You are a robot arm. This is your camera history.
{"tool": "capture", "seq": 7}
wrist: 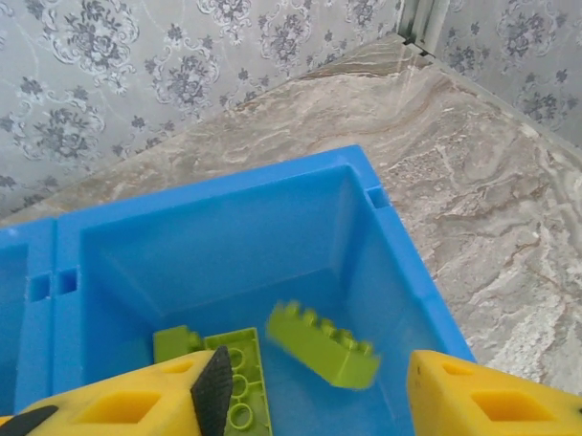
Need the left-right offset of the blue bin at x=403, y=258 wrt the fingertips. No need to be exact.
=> Looks like 4 cm right.
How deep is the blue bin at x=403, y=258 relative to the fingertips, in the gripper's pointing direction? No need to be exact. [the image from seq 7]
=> 7 cm forward.
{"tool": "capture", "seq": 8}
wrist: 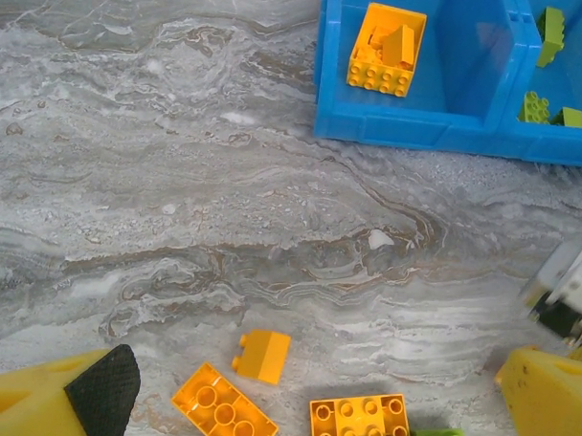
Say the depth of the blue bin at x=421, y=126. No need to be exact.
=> I'd say 32 cm.
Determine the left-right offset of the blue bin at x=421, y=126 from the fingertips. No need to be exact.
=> My estimate is 9 cm right.
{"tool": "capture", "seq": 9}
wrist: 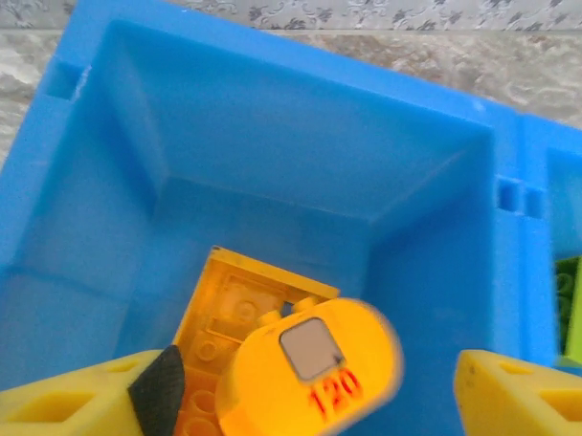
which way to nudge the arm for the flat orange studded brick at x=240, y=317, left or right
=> My answer: left.
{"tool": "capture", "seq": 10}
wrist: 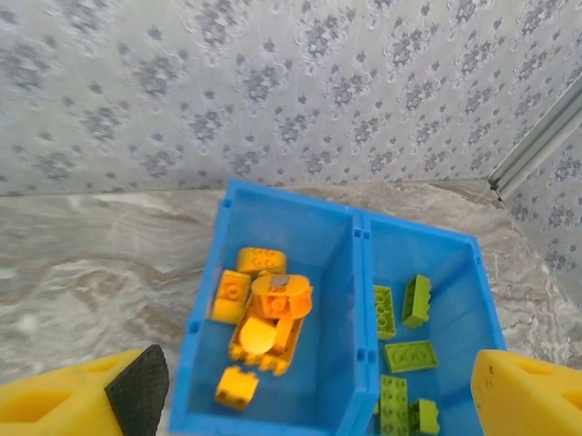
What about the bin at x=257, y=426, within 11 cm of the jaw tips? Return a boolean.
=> False
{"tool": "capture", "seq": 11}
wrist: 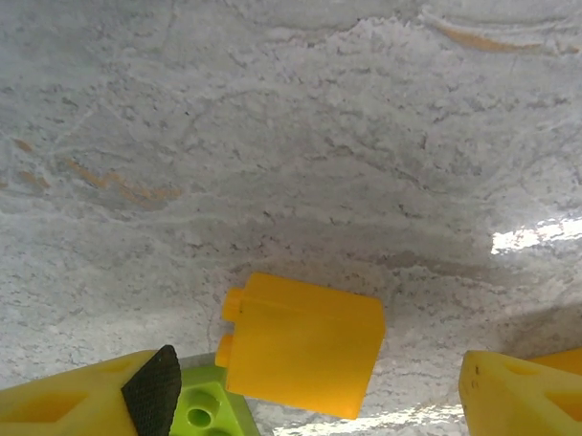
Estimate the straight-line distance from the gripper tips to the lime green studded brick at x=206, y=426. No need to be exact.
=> Estimated at 5 cm.
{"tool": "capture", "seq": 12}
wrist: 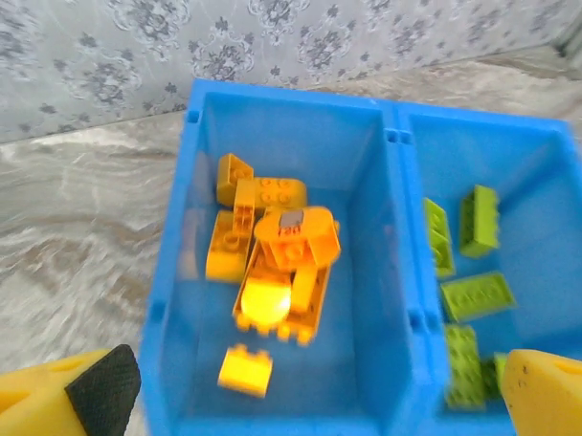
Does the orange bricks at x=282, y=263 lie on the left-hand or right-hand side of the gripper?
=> Left, I think.
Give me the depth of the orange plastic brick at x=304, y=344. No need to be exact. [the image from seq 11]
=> 10 cm or so.
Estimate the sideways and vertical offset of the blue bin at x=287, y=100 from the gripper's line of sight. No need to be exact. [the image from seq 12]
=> Roughly 2 cm left and 4 cm up.
